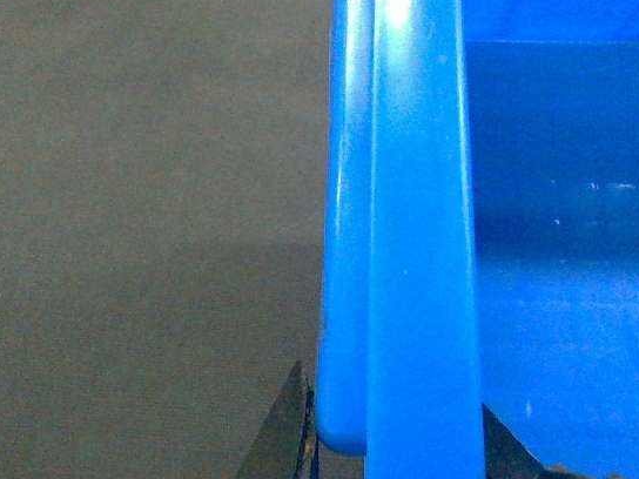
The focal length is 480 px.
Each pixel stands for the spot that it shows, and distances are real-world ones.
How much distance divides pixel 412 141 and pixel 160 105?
510mm

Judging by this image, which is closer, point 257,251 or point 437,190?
point 437,190

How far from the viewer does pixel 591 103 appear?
242mm

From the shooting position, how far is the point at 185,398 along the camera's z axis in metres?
0.313

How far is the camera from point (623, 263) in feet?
0.794

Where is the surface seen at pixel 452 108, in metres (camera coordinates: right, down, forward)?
(0.020, -0.020, 0.073)

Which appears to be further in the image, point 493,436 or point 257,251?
point 257,251

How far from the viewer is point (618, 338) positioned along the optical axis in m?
0.226

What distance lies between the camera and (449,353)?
63 mm

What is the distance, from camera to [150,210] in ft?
1.391

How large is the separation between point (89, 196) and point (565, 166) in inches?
15.24

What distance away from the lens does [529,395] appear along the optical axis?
215 millimetres

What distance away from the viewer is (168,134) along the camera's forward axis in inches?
19.48

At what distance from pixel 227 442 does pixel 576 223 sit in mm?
234

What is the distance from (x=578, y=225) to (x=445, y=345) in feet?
0.732

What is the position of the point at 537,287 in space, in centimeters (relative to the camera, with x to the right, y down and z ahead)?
(11.1, 2.4, 23.9)

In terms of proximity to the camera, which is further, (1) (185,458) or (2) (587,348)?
(1) (185,458)

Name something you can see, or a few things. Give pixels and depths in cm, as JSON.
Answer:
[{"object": "dark grey mat", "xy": [116, 267], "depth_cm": 38.7}]
